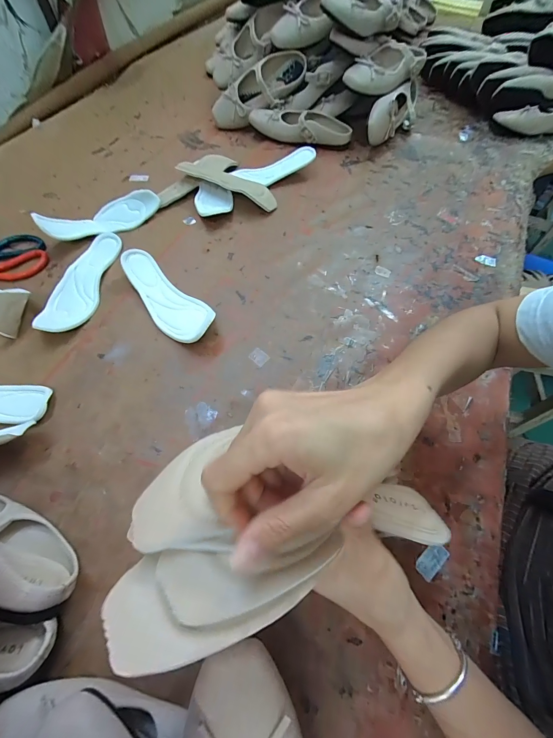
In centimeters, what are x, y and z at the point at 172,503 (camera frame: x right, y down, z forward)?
(-6.6, 8.5, 18.8)

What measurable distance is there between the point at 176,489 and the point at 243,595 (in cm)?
7.3

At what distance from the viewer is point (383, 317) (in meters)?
0.480

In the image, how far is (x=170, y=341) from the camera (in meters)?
0.444

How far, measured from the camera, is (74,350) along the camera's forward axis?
430 mm

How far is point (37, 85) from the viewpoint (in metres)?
0.748

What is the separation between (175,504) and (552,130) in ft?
3.773

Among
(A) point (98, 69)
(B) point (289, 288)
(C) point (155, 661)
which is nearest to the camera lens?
(C) point (155, 661)

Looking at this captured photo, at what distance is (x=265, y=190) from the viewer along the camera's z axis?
603 millimetres

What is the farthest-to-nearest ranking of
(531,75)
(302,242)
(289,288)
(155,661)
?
1. (531,75)
2. (302,242)
3. (289,288)
4. (155,661)

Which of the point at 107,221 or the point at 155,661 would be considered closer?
the point at 155,661

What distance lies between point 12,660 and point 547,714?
0.505m

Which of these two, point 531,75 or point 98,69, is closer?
point 531,75

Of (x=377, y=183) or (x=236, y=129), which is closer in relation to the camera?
(x=377, y=183)

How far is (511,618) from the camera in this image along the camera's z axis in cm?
34.4

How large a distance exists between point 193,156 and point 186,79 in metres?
0.418

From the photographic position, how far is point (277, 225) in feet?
1.884

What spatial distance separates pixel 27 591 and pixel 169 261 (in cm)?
46.5

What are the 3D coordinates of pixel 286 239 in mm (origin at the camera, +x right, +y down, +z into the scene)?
(19, -245, 564)

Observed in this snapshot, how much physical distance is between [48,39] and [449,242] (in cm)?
104.0

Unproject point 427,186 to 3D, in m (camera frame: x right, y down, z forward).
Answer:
(0.339, -0.409, 0.666)

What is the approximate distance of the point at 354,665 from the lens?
285 mm

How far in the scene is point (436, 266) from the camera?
0.543m
